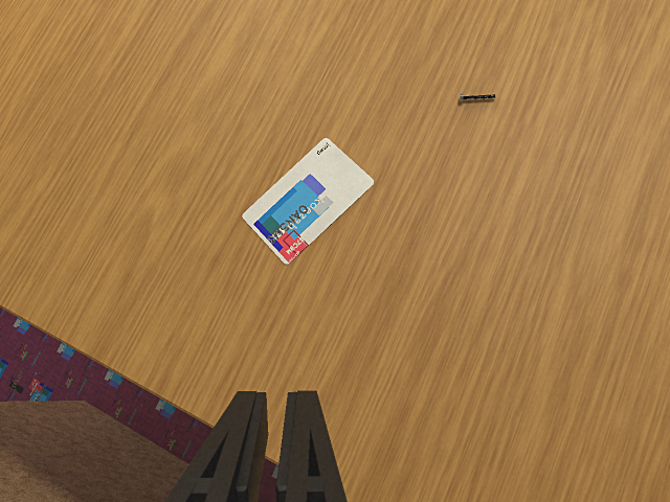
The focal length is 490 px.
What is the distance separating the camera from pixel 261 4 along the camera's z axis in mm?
414

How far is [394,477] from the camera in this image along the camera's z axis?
0.291 meters

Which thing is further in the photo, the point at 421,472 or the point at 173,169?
the point at 173,169

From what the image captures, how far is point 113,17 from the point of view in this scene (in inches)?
17.53

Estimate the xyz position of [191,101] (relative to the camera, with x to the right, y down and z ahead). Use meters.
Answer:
(-0.117, -0.121, 0.400)

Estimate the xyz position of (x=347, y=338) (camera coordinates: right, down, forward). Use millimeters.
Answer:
(8, 57, 320)

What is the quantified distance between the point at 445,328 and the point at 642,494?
0.133 metres

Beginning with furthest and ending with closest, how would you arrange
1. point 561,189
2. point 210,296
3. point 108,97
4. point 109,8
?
point 109,8 > point 108,97 > point 210,296 > point 561,189

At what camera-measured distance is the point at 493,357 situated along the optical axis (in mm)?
298

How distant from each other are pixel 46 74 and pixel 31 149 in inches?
2.93

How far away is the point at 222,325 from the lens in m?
0.340

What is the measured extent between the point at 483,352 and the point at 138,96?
33.9 centimetres

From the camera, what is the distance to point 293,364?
32.2 centimetres

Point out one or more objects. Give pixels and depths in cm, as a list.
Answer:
- card (307, 200): 35.2 cm
- bolt (475, 97): 34.5 cm

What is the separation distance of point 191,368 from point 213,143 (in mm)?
171

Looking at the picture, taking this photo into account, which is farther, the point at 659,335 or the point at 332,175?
the point at 332,175

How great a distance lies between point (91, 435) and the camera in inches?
45.38

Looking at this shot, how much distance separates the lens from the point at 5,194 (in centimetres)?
41.3
